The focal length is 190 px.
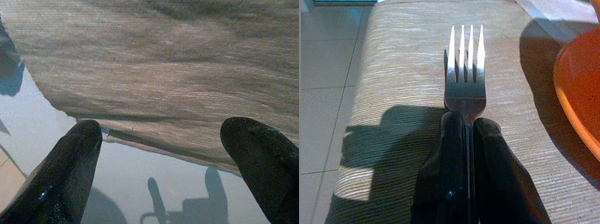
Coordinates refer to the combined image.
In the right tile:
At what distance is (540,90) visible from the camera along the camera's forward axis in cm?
13.6

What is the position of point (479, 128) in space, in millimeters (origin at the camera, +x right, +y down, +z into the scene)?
(13, 8, 88)

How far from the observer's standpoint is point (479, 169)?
0.235 ft

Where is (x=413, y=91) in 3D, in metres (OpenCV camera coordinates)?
(-0.026, -0.013, 0.125)

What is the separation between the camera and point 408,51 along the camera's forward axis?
0.491 feet

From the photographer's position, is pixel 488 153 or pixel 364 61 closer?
pixel 488 153

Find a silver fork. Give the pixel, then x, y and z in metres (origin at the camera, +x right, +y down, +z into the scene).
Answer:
(465,91), at (0.009, -0.014, 0.127)

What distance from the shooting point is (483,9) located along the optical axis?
0.202 meters

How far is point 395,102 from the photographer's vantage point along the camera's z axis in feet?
0.394

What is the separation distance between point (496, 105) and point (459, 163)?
0.069 meters

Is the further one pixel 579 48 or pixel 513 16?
pixel 513 16

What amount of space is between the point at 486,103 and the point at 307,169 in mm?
968

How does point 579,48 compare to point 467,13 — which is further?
point 467,13

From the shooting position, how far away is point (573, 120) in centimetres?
9.5

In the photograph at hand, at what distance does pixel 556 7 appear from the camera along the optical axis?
0.231m

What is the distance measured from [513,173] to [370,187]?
0.070 m

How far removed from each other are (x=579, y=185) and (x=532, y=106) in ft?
0.173

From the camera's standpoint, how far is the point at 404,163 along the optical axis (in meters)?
0.100
